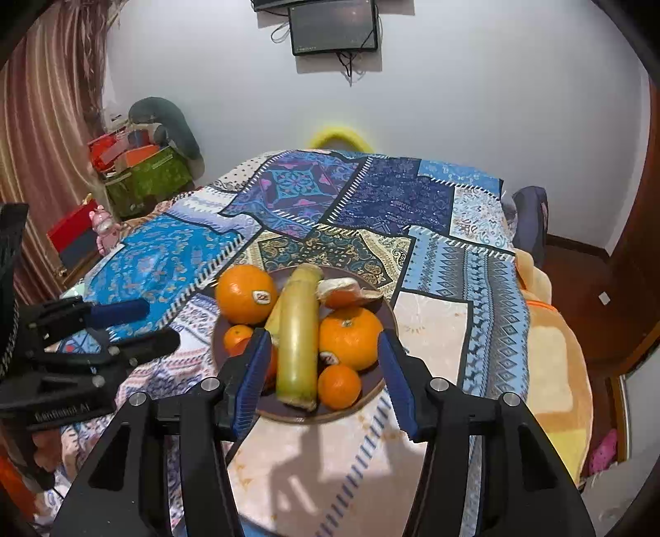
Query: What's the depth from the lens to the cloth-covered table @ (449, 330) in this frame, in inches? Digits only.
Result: 9.9
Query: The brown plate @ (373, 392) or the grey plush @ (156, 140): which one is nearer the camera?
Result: brown plate
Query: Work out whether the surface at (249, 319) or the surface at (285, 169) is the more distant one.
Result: surface at (285, 169)
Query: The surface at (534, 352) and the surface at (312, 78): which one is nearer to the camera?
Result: surface at (534, 352)
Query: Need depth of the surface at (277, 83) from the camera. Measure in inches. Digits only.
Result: 40.6
